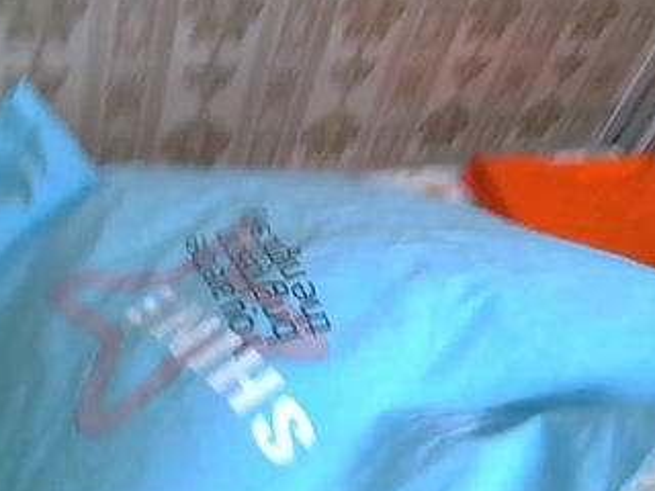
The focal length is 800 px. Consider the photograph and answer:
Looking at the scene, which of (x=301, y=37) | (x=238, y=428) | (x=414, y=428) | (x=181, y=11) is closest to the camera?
(x=238, y=428)

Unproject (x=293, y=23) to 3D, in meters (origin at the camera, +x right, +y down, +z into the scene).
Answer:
(-0.029, -0.186, 0.660)

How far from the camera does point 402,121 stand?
0.811m

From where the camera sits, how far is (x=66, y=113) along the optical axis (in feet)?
2.040

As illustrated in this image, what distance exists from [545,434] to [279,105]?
416 mm

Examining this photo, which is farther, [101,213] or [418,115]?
[418,115]

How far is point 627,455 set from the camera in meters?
0.372

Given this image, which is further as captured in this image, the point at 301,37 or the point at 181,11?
the point at 301,37

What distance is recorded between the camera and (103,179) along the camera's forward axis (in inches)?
23.11

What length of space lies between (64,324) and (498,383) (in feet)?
0.828

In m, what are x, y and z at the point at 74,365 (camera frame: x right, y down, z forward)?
(-0.141, 0.067, 0.442)

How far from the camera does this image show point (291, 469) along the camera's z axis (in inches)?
15.66

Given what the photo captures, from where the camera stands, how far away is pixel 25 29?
0.555 m

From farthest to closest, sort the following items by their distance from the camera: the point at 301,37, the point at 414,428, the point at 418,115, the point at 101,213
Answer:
1. the point at 418,115
2. the point at 301,37
3. the point at 101,213
4. the point at 414,428

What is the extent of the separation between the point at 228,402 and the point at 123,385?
0.194ft

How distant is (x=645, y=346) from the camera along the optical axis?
45.6 centimetres

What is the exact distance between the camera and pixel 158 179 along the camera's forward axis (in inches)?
23.14

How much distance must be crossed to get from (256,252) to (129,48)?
0.719 feet

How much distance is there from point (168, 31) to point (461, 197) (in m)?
0.342

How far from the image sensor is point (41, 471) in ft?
1.304

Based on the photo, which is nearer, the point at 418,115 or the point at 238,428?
the point at 238,428

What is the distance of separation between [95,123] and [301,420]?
342 mm

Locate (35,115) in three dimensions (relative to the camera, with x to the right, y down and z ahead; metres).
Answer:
(-0.220, -0.098, 0.588)
